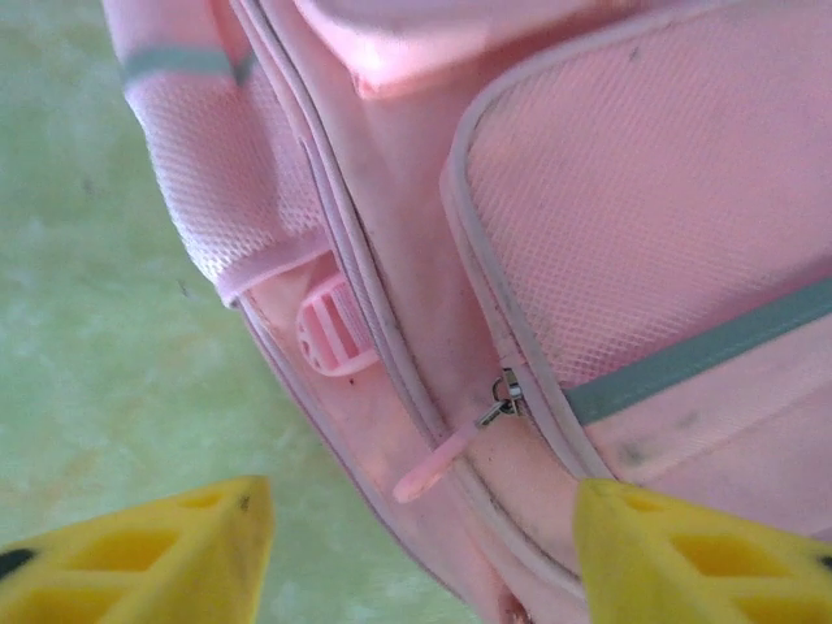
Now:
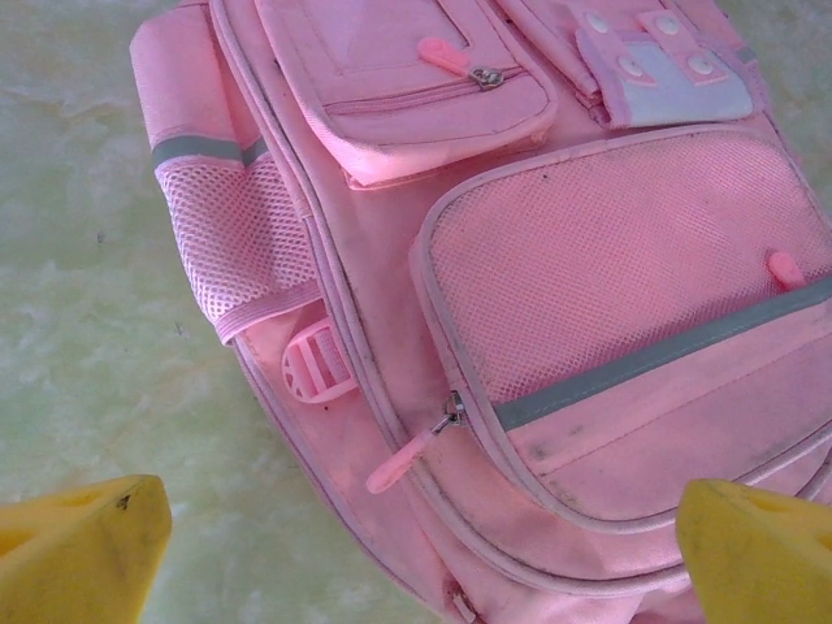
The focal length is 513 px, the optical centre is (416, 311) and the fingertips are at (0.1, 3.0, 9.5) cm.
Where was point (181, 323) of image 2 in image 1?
[185, 281]
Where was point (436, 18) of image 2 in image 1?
out of view
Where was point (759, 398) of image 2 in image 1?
out of view
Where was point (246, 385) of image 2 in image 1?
[258, 354]
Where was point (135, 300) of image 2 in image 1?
[132, 258]
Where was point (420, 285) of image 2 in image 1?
[455, 221]
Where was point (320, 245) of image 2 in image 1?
[323, 174]
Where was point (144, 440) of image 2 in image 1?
[155, 417]
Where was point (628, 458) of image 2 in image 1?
[765, 459]
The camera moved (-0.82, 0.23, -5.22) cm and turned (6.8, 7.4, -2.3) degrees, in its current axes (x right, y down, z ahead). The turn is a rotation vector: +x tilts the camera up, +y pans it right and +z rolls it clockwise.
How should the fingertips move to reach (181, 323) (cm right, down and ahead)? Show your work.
Same point in image 1: (185, 281)
Lens distortion: small
Without the rotation = (185, 281) rotated by (-6.8, -7.4, 2.3) degrees = (100, 331)
Disparity in x = 100 − 181 = -81 px
Pixels from centre = 100 − 416 = -316 px
Depth = (focal length × move right − pixels from centre × move ahead) ÷ disparity = (513 × (-0.82) − (-316) × (-5.22)) ÷ (-81) = (-420.66 − 1649.52) ÷ (-81) = -2070.18 ÷ (-81) = 25.6 cm
Right of the camera = (x − centre x) × depth ÷ focal length = (181 − 416) × 25.6 ÷ 513 = -11.7 cm
Down from the camera = (y − centre y) × depth ÷ focal length = (323 − 311) × 25.6 ÷ 513 = 0.6 cm
From the fingertips = (right, down, depth) − fingertips = (-11.7, 0.6, 25.6) − (0.1, 3.0, 9.5) = (-11.8, -2.4, 16.1) cm
Between the fingers? no
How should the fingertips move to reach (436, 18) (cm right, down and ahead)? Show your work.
Same point in image 1: out of view, so can't triangulate
Depth ≈ 25.6 cm
Right of the camera ≈ 1.0 cm
Down from the camera ≈ -14.8 cm
From the fingertips = (right, down, depth) − fingertips = (1.0, -14.8, 25.6) − (0.1, 3.0, 9.5) = (0.9, -17.8, 16.1) cm
Between the fingers? no
